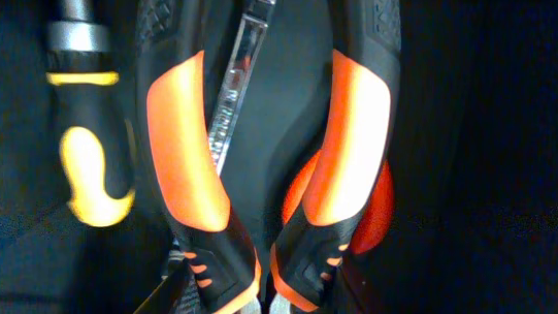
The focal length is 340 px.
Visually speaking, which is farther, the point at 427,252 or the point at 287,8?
the point at 427,252

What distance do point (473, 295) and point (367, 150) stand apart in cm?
10.7

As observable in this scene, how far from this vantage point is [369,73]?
2.57 inches

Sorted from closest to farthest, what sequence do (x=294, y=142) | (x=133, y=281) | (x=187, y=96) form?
(x=187, y=96) < (x=294, y=142) < (x=133, y=281)

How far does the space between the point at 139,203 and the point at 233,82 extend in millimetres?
80

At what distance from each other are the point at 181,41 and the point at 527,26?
0.115 m

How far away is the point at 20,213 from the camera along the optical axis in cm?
12.2

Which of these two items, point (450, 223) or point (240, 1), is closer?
point (240, 1)

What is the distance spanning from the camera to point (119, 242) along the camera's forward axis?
0.175 meters

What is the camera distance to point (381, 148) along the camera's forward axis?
0.070 m

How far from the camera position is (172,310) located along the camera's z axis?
0.205ft

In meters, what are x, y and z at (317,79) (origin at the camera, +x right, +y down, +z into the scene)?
(0.016, -0.034, 0.146)

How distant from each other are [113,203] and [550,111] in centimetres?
16.0

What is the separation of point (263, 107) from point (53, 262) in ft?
0.372

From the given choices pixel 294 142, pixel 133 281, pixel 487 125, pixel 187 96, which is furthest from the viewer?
pixel 133 281

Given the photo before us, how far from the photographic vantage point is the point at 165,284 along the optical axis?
0.073m

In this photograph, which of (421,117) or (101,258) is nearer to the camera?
(421,117)

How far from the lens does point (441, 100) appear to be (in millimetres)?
148

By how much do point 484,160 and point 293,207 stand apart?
7.9 centimetres

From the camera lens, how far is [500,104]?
0.124 m

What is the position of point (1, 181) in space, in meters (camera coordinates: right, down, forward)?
(-0.097, 0.008, 0.113)

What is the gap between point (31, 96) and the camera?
12.4 cm

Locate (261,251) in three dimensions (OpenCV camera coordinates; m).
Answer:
(-0.009, 0.050, 0.178)
